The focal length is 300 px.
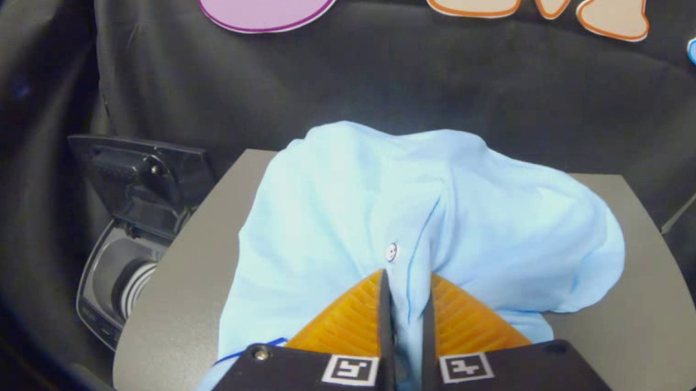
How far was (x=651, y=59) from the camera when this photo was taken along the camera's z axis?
0.205 metres

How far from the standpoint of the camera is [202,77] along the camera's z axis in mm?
424

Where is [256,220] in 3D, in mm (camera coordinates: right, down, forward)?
(-58, 19, 184)

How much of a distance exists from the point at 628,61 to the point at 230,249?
0.503m

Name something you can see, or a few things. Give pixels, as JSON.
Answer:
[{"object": "table", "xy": [642, 330]}]

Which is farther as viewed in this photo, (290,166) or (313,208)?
(290,166)

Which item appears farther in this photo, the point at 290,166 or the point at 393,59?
the point at 393,59

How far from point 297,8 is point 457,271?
1.230ft

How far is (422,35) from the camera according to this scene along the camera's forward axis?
300mm

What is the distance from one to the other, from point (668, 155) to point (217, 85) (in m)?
0.811

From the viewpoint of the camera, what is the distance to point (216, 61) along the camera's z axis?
1.303ft

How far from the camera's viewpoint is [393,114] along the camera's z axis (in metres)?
0.400

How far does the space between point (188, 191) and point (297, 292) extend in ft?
0.808

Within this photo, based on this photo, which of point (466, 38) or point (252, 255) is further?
point (466, 38)

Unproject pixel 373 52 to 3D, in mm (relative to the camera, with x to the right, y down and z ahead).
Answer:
(25, -204, 336)

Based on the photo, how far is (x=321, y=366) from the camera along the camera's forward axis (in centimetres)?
7.3

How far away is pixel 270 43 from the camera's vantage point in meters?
0.357

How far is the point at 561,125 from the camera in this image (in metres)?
0.338
